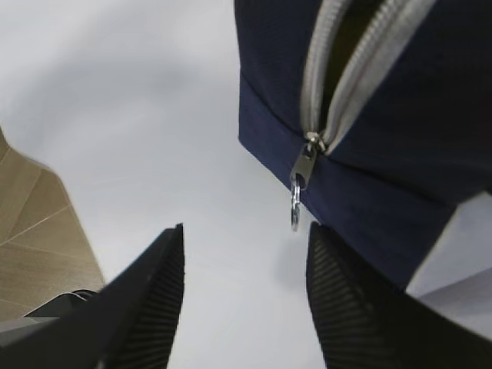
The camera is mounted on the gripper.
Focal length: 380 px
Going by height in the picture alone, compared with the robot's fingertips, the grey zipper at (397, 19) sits higher.
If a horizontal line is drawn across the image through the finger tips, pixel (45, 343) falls below it.
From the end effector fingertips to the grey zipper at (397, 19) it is 0.078 meters.
